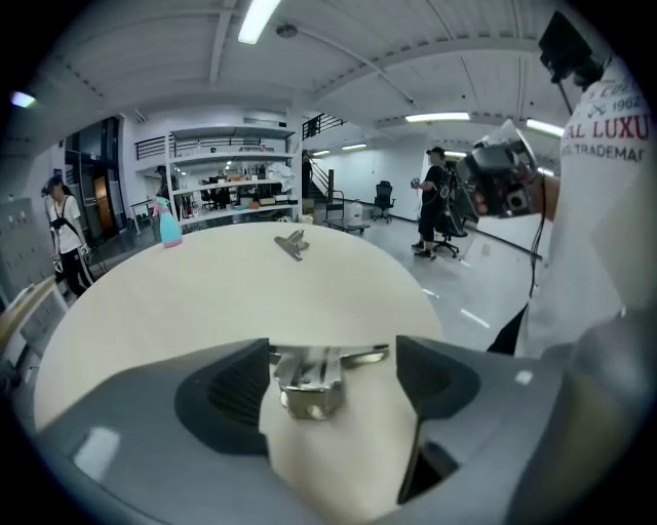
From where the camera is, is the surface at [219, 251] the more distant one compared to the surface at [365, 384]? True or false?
True
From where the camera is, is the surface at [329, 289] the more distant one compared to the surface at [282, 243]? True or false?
False
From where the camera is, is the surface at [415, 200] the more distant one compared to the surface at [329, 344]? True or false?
True
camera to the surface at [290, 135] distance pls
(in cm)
219.3
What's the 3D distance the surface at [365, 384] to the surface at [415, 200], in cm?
559.7
